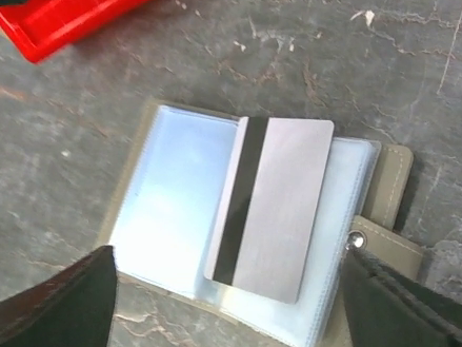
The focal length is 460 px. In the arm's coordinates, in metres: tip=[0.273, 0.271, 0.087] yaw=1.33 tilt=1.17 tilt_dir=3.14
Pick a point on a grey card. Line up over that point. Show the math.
Grey card: pixel (259, 246)
Going straight down, the gripper lands at: (297, 268)
Offset right in the image ≈ -0.020 m
Offset up in the image ≈ 0.011 m
Image right, in the arm's axes = (cos(yaw), sin(yaw)) = (cos(1.33), sin(1.33)) = (0.238, 0.971)
Image up, in the arm's axes = (-sin(yaw), cos(yaw)) = (-0.971, 0.238)
Move = offset right × image right + offset up × image up = -0.020 × (0.238, 0.971) + 0.011 × (-0.971, 0.238) = (-0.015, -0.017) m
Goal = tip + move = (0.273, 0.271) + (-0.015, -0.017) = (0.258, 0.254) m
Distance to move = √((-0.015)² + (-0.017)²) = 0.023 m
Lined up to begin with (within 0.02 m)? 0.023 ≥ 0.02, so no
